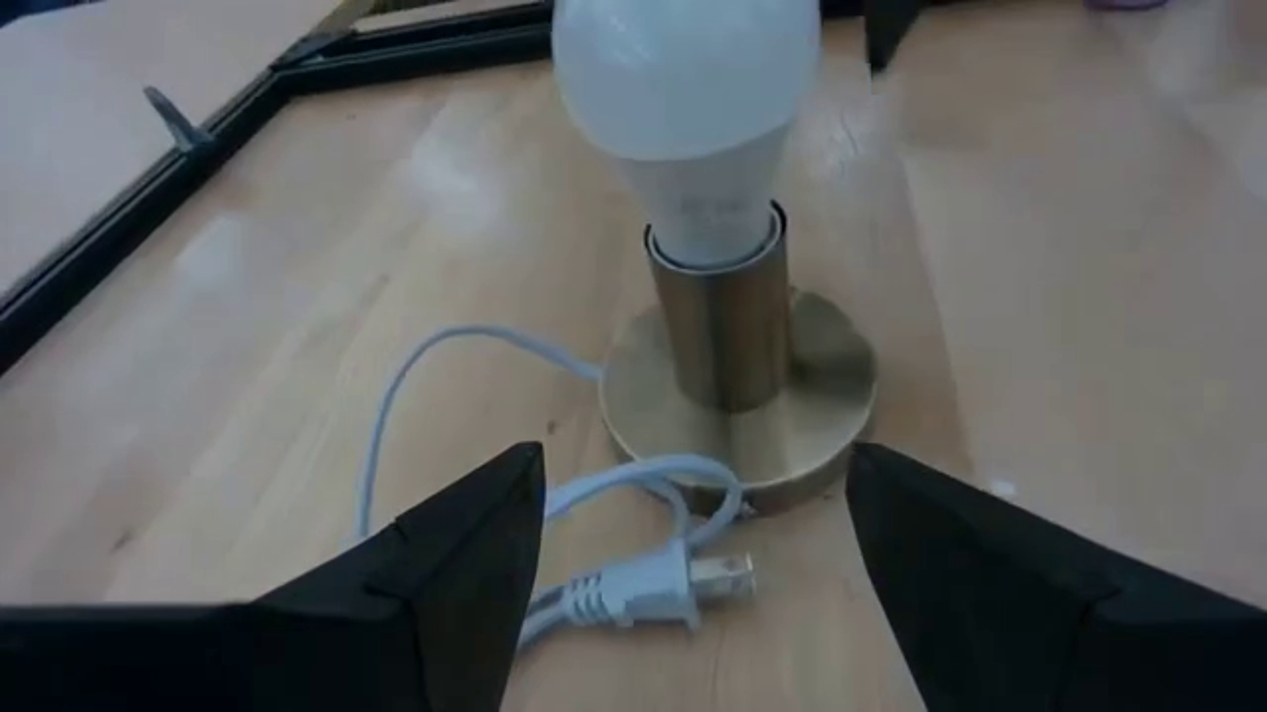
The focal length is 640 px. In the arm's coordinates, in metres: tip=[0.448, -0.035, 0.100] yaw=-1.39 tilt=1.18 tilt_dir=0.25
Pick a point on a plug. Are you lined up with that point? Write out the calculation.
Plug: pixel (664, 582)
Spot straight below the gripper: (730, 680)
Offset right in the picture ≈ -0.015 m
Offset up in the picture ≈ 0.021 m
Picture right, in the arm's axes = (cos(yaw), sin(yaw)) = (cos(-1.39), sin(-1.39)) = (0.180, -0.984)
Picture up, in the arm's axes = (-sin(yaw), cos(yaw)) = (0.984, 0.180)
Move = offset right × picture right + offset up × picture up = -0.015 × (0.180, -0.984) + 0.021 × (0.984, 0.180) = (0.018, 0.019) m
Goal = tip + move = (0.448, -0.035) + (0.018, 0.019) = (0.466, -0.016) m
Length of the move = √(0.018² + 0.019²) = 0.026 m
Lined up (within 0.02 m)? 0.026 ≥ 0.02, so no
